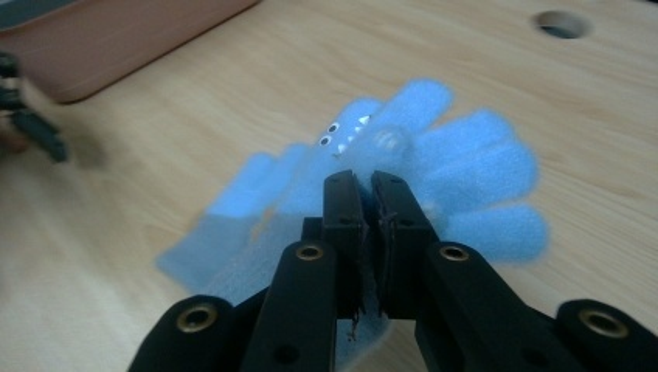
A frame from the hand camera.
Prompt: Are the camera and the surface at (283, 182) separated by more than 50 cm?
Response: no

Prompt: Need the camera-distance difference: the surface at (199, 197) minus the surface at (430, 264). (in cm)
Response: It's 16.4 cm farther away.

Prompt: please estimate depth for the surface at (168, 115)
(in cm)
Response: The depth is 28.0 cm.

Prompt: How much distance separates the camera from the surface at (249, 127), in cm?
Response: That's 26.8 cm.

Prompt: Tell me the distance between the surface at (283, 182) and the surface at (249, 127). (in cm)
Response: About 6.7 cm apart.

